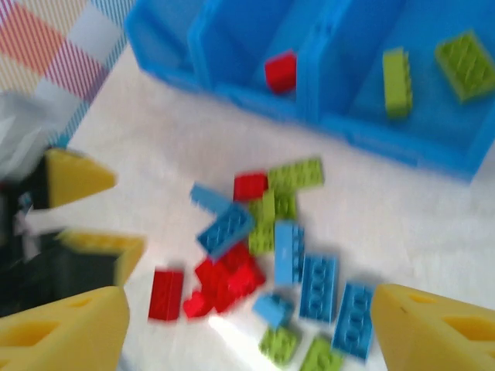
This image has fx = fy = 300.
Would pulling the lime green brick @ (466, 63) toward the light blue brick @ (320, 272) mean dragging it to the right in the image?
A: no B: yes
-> A: no
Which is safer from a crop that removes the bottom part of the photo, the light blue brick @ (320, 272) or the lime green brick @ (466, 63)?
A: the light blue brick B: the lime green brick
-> B: the lime green brick
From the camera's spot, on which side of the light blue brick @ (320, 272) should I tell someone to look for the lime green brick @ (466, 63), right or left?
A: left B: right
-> B: right
